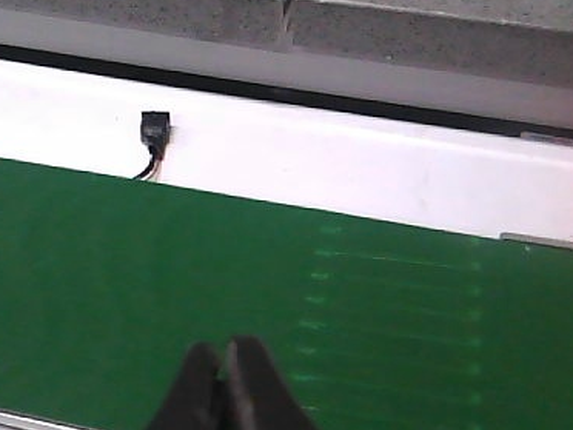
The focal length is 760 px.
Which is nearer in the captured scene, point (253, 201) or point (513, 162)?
point (253, 201)

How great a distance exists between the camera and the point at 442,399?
0.33 meters

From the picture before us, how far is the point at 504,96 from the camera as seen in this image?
1.787 ft

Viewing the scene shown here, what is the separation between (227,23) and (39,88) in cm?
16.5

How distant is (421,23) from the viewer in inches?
19.75

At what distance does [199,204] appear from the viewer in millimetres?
403

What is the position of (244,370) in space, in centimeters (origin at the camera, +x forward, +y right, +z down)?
(10.3, -0.6, 2.1)

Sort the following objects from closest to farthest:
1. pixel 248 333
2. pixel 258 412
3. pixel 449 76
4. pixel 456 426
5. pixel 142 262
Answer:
pixel 258 412 < pixel 456 426 < pixel 248 333 < pixel 142 262 < pixel 449 76

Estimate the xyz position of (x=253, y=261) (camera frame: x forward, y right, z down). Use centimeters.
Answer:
(37.8, -1.7, 2.3)

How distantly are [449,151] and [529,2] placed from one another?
0.360ft

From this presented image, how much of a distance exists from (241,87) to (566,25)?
23.1cm

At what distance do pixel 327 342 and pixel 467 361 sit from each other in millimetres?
61

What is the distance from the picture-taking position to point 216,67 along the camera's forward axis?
57.8cm

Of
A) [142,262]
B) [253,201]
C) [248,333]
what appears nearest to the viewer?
[248,333]

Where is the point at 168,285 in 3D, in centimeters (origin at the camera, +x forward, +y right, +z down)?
(36.5, -5.7, 3.4)

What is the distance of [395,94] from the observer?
0.56 meters

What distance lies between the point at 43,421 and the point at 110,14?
32.9 cm

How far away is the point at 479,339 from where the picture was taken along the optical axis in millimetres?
354

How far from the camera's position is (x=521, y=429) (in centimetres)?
32.5

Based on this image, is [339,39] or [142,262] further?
[339,39]

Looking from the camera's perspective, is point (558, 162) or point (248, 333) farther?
point (558, 162)

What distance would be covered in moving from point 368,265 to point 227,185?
163 millimetres

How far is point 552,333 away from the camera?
0.36m
